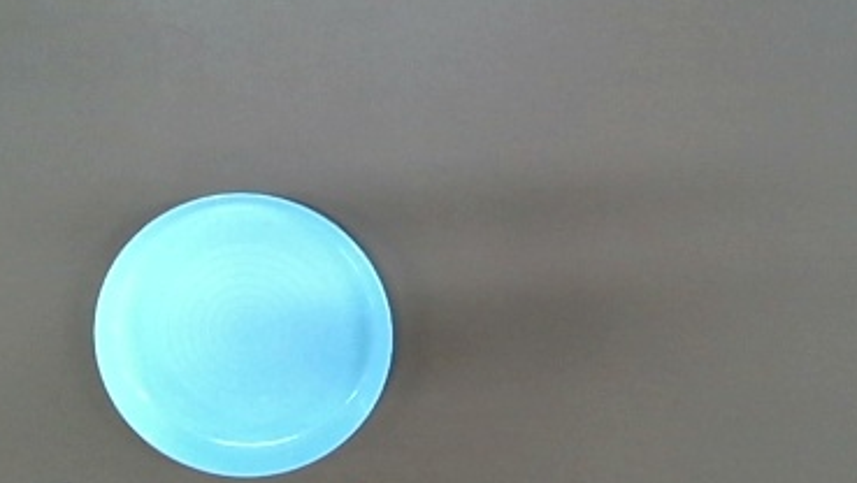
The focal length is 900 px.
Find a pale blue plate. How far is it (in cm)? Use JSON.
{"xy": [245, 314], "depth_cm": 57.3}
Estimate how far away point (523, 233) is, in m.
0.57
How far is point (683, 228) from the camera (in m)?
0.57
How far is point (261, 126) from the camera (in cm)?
55.5
